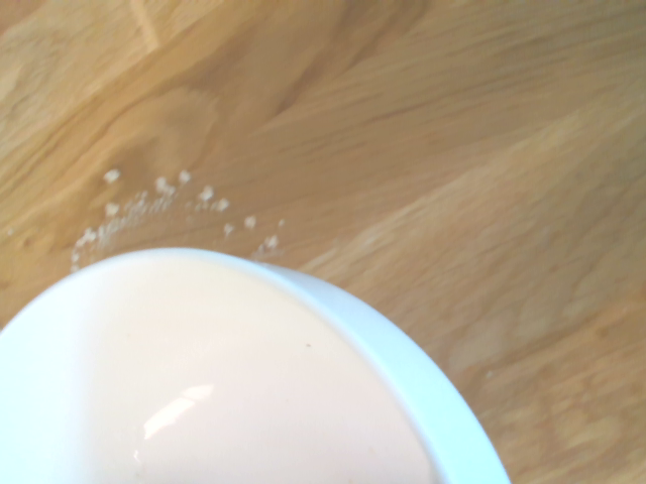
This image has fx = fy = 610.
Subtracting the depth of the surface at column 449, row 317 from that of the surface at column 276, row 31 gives 3.4 cm.
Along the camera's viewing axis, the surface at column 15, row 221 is 23.6 cm out.
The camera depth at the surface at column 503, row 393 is 17.0 cm.
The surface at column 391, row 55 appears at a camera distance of 19.7 cm.
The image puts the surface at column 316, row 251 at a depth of 19.4 cm.
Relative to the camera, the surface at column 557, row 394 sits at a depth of 16.5 cm.
